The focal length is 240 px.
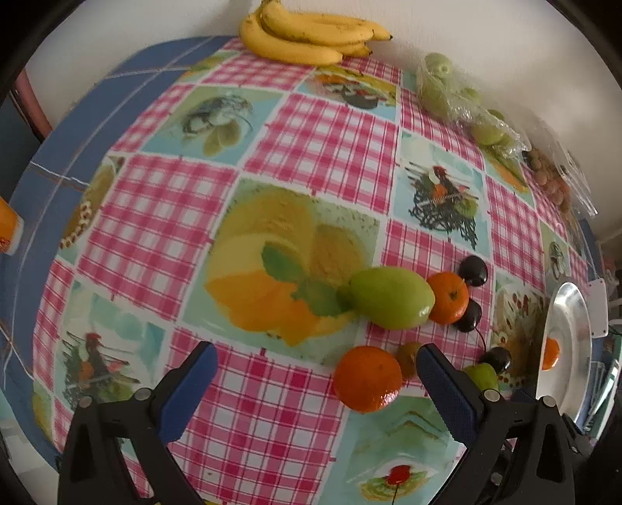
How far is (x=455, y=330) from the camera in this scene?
0.162 meters

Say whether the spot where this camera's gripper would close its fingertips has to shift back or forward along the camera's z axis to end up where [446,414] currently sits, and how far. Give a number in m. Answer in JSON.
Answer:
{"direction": "back", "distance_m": 0.060}

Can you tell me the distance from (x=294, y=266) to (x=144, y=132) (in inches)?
8.56

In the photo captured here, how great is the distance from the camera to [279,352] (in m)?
0.140

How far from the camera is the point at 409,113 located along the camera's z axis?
0.726ft

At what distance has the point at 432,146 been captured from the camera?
210 millimetres

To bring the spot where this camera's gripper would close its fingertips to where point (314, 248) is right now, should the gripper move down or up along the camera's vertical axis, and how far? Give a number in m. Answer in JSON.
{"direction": "up", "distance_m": 0.052}

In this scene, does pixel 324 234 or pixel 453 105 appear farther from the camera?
pixel 453 105

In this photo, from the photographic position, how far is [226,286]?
0.478 feet

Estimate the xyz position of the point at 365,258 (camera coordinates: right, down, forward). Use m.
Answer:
(0.035, -0.011, 0.165)

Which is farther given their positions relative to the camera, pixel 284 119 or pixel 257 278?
pixel 284 119

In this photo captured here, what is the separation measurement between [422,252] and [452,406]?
0.130m

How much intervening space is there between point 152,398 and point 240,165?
0.553 feet

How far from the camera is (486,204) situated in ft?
0.671

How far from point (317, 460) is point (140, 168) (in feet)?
0.891

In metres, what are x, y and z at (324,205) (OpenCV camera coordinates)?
(0.007, -0.050, 0.170)

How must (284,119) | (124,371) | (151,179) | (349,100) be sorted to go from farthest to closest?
(349,100) → (284,119) → (151,179) → (124,371)

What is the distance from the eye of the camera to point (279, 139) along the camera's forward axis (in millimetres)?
182

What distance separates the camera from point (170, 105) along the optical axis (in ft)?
0.591

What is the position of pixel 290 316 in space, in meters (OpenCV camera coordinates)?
(-0.015, 0.027, 0.147)

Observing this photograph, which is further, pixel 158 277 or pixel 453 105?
pixel 453 105

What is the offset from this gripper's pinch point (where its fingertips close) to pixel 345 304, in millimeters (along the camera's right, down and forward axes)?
(20, -15, 24)

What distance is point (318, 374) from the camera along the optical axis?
0.140m

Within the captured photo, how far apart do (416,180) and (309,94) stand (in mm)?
147

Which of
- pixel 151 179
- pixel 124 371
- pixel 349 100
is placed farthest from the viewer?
pixel 349 100

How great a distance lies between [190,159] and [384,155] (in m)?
0.172

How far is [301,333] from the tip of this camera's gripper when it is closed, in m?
0.017
